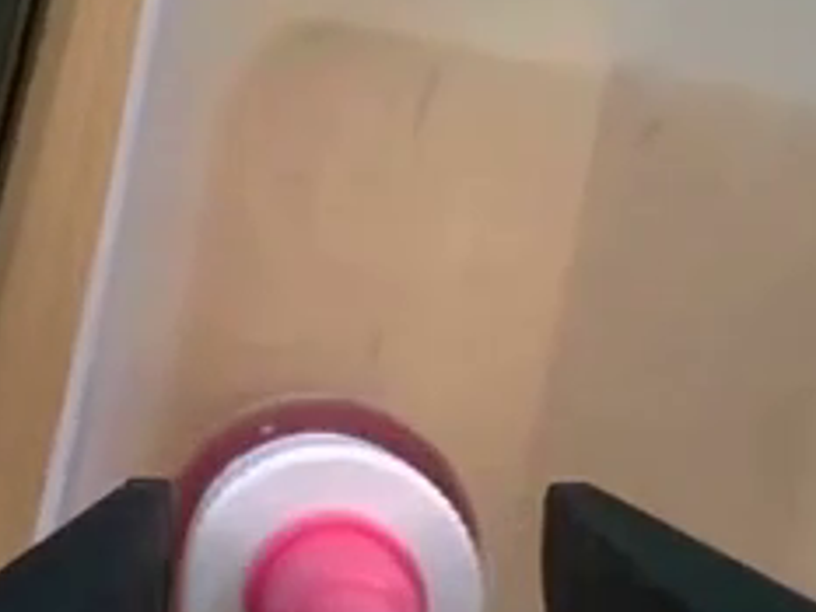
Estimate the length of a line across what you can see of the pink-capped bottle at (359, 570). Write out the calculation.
True size ≈ 2.7 cm
Edges: (180, 570), (478, 570)
Size in the image = 478 - 180 = 298 px
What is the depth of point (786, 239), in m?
0.197
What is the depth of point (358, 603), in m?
0.091
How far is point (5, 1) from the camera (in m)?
0.181
